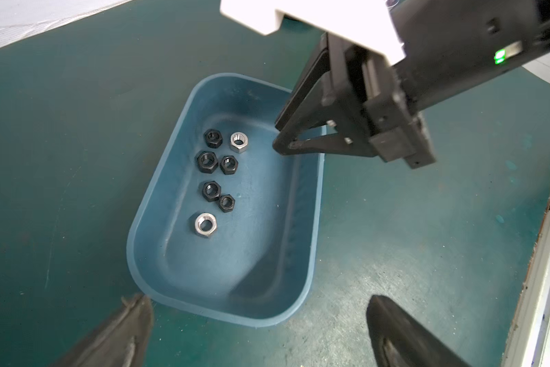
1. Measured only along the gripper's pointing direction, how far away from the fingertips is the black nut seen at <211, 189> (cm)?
~18.3 centimeters
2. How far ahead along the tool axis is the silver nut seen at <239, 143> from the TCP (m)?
~0.240 meters
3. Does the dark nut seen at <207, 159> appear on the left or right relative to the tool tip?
left
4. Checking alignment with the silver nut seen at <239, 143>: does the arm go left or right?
left
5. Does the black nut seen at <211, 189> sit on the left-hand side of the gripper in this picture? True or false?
true
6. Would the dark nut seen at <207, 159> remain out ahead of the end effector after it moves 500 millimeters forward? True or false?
false
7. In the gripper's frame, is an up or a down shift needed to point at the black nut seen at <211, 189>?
down
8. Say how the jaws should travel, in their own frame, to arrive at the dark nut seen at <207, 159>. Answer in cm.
6.7 centimeters to the left, 2.5 centimeters down and 21.1 centimeters forward
